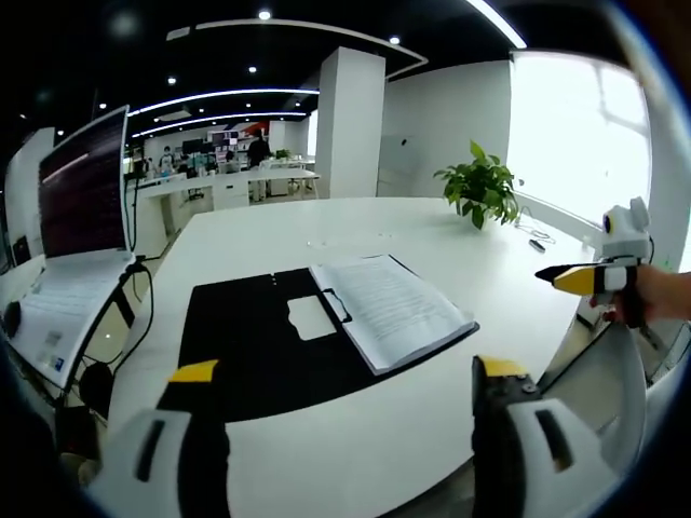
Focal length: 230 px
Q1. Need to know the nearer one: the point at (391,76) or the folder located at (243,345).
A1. The folder located at (243,345)

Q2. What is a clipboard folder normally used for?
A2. Holding papers

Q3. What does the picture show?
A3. A wide-angle view of an office shows a white table with an open black folder holding printed papers, a leafy green plant, and a hand holding a yellow-tipped gripper at the right.

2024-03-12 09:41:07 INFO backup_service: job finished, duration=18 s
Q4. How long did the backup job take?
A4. The backup job took 18 seconds.

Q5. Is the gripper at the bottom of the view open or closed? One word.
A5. Open

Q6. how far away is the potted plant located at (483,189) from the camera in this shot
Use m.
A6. 0.78 m

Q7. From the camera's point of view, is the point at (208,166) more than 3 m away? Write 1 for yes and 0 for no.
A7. 1

